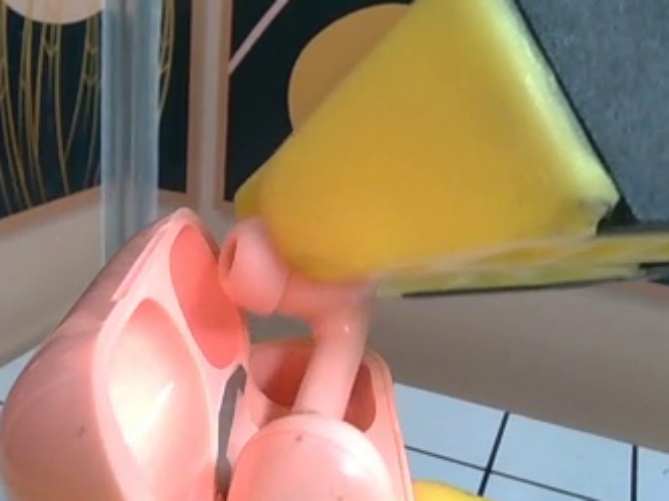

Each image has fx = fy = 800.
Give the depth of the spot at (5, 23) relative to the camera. 24.9 inches.
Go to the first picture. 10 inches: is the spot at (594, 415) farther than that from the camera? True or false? True.
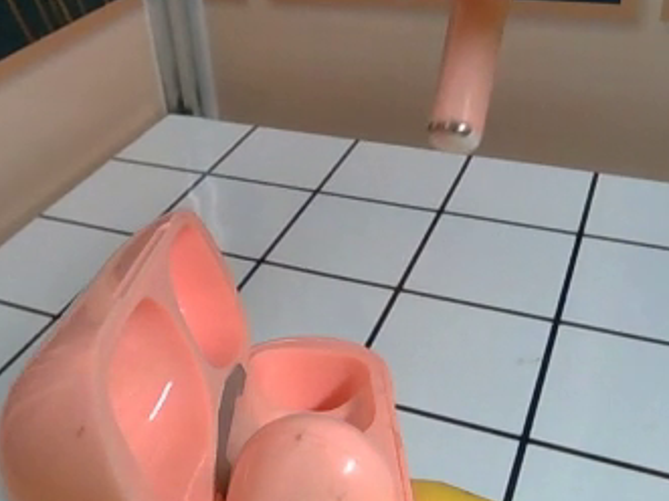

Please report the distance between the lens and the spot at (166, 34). 30.7 inches.
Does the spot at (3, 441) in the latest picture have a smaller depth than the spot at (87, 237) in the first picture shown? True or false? True.
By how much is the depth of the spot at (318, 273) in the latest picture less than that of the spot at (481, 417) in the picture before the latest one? 4.7 inches.
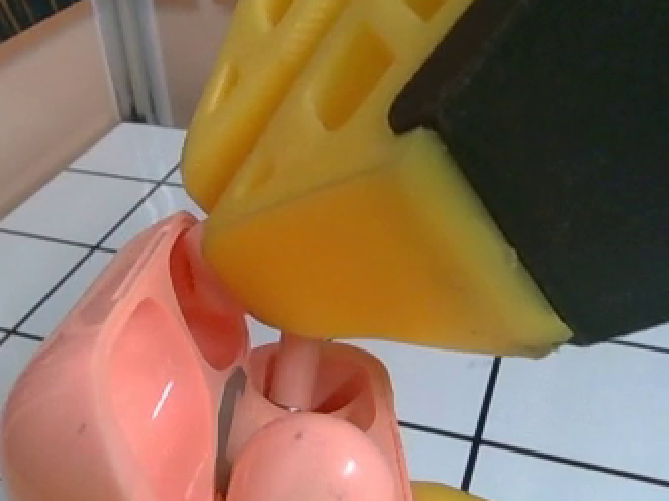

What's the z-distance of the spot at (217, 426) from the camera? 3.2 inches.
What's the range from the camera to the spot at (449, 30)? 2.5 inches.
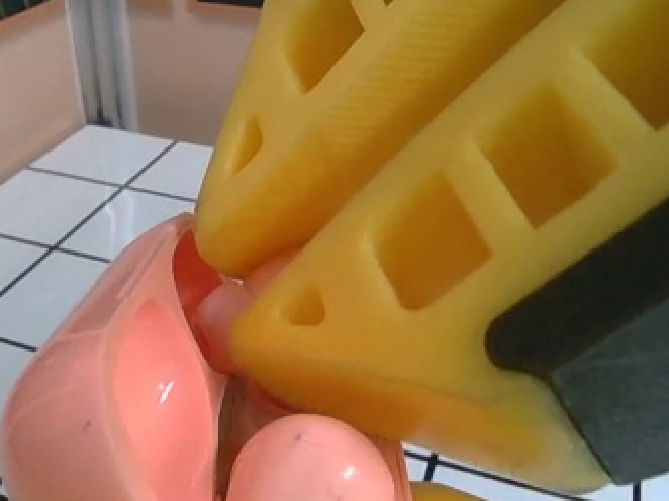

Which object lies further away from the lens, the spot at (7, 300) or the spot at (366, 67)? The spot at (7, 300).
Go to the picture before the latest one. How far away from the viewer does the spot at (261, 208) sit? 3.2 inches.
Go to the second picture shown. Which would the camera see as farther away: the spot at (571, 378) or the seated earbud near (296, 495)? The spot at (571, 378).
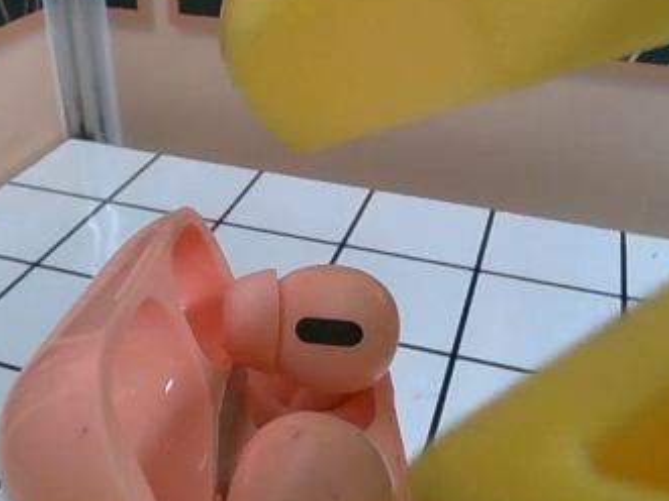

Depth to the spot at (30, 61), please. 28.4 inches.
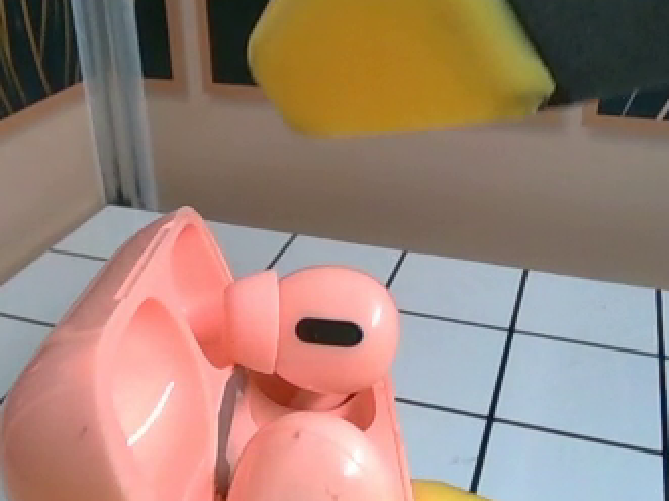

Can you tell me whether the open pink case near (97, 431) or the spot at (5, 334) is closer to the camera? The open pink case near (97, 431).
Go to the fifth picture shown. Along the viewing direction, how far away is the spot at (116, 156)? 28.2 inches.
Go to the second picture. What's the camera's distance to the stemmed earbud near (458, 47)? 3.2 inches.
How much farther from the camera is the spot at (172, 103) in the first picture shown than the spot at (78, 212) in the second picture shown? 6.7 inches.
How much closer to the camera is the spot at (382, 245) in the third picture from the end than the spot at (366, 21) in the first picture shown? 24.8 inches.
